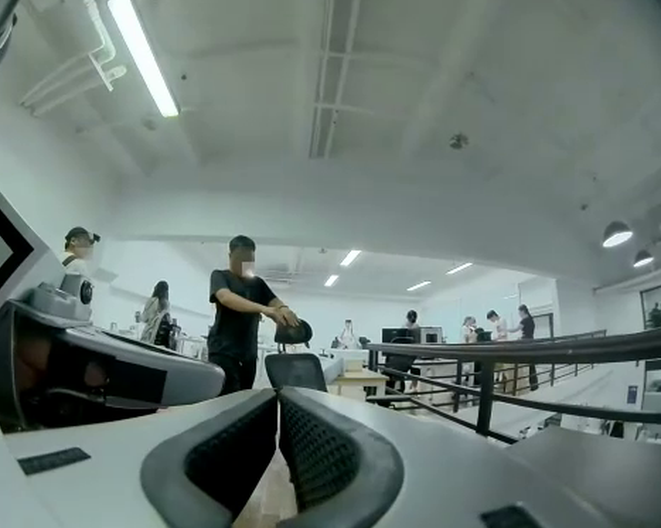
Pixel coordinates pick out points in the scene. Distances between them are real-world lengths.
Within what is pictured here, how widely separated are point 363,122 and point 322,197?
3.632 ft

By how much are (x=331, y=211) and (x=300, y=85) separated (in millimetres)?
1541

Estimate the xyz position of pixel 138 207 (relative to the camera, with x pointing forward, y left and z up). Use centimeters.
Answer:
(228.2, 270.7, 89.7)

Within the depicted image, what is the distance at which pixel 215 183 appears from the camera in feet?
8.539

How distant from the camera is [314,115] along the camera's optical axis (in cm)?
233.4

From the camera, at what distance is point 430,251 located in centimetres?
306.9

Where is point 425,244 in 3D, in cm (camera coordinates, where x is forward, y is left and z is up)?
(306.1, -134.8, 28.5)

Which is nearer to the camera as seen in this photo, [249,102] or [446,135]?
[249,102]

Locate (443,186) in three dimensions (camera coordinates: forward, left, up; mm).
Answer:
(3134, -1727, 1160)

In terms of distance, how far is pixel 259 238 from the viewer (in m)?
2.582

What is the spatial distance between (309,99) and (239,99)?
31.14 inches

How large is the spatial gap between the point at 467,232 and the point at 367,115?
2199 millimetres

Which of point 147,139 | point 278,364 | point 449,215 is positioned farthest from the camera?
point 449,215

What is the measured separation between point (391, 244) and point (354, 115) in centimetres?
170.4

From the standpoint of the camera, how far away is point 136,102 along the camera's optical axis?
1553 millimetres

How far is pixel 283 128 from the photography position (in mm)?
2464

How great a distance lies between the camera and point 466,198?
3.165 meters

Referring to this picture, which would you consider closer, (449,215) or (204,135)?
(204,135)

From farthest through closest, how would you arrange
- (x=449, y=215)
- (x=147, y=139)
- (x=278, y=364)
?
(x=449, y=215), (x=147, y=139), (x=278, y=364)

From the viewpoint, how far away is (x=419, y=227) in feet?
10.035

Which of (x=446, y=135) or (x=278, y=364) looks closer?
(x=278, y=364)

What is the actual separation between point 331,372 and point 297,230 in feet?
5.862

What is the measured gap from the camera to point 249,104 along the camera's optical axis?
6.845 ft
